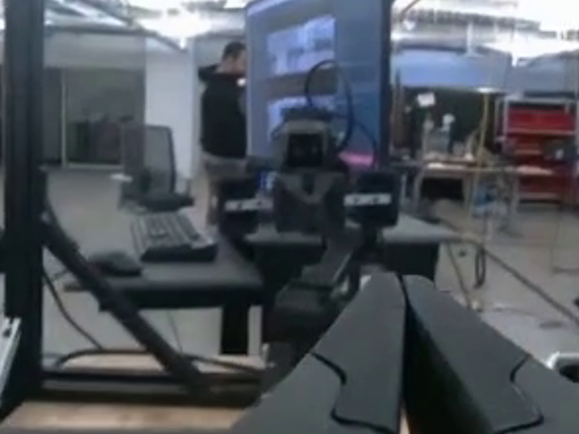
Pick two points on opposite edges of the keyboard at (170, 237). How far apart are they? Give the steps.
Actual size ≈ 16.1 cm
Edges: (132, 237), (207, 237)
Size in pixels = 207 - 132 = 75 px
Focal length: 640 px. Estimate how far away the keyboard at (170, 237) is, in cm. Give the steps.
Depth = focal length × actual size / size in pixels = 640 × 16.1 / 75 = 137.4 cm
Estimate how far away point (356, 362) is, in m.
0.073
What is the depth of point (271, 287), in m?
1.200
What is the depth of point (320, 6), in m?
1.303
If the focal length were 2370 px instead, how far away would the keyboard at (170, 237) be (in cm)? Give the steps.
Depth = focal length × actual size / size in pixels = 2370 × 16.1 / 75 = 508.8 cm
